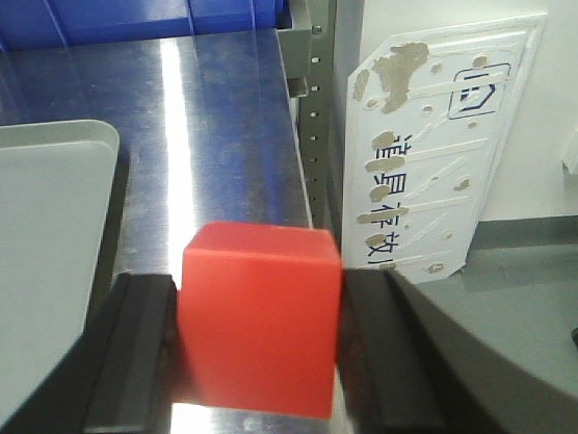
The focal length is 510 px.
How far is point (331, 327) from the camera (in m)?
0.096
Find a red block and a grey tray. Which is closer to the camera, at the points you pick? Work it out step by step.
Red block: pixel (259, 306), depth ≈ 9.7 cm
Grey tray: pixel (17, 197), depth ≈ 37.2 cm
Depths: 9.7 < 37.2
Answer: red block
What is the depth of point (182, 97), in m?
0.450
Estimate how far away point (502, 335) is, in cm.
113.0
